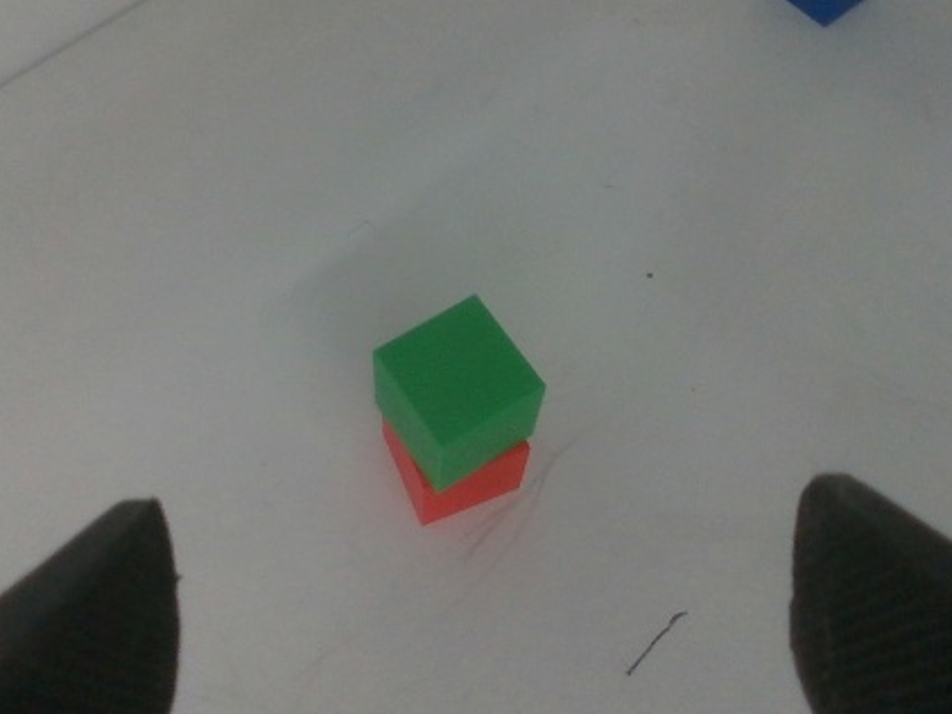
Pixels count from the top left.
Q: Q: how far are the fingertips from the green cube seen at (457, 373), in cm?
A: 28.8
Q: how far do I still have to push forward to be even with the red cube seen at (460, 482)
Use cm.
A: 29.0
